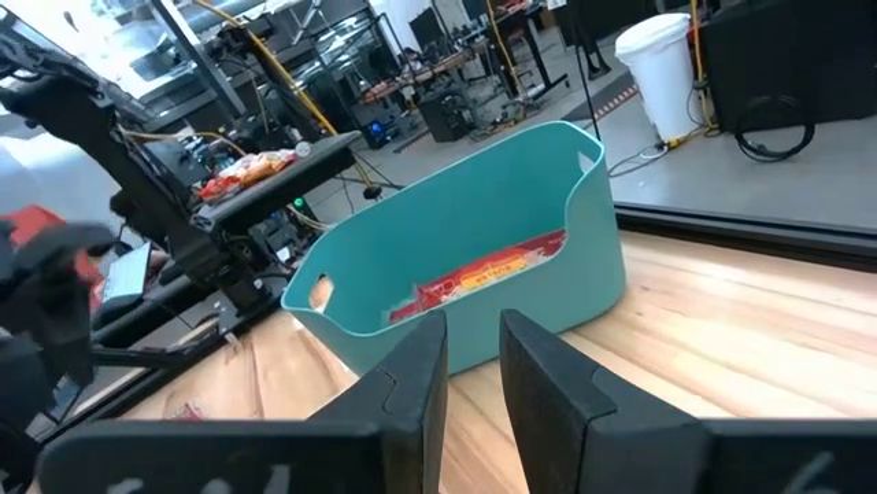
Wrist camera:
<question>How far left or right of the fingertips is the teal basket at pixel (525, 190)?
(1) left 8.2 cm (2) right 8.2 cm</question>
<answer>(2)</answer>
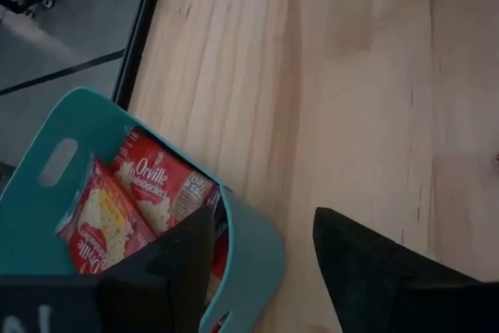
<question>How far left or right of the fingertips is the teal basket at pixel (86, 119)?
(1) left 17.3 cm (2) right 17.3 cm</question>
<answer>(1)</answer>
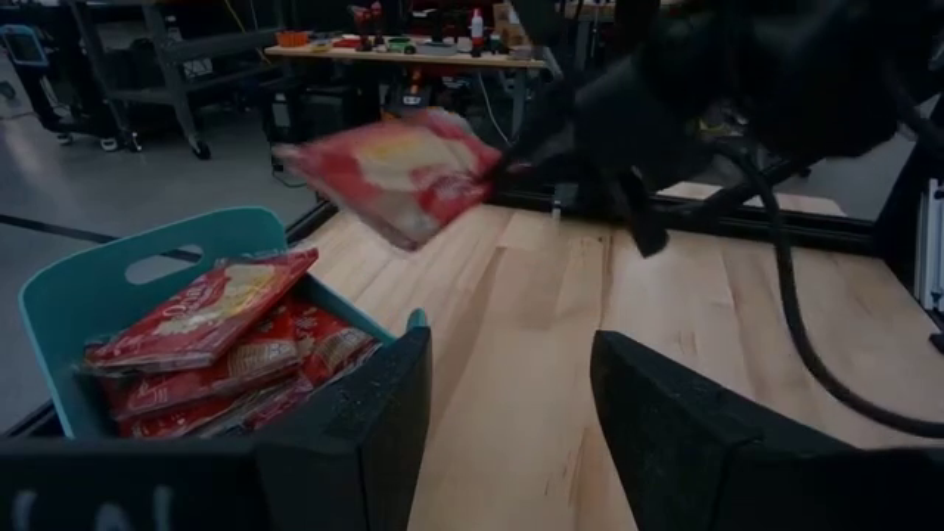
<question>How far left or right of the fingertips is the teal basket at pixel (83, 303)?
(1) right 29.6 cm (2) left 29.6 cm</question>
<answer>(2)</answer>
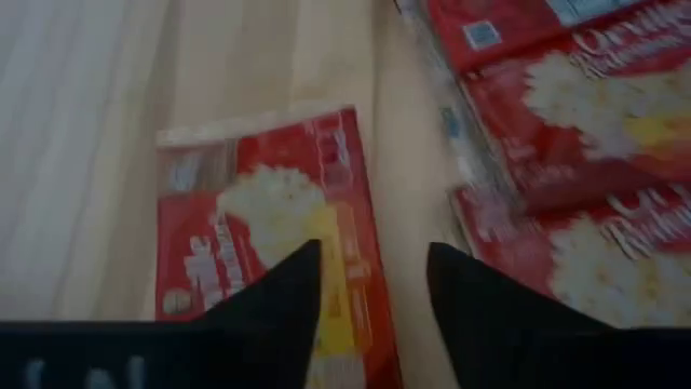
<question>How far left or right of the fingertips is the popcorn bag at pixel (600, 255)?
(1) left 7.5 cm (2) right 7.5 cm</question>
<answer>(2)</answer>
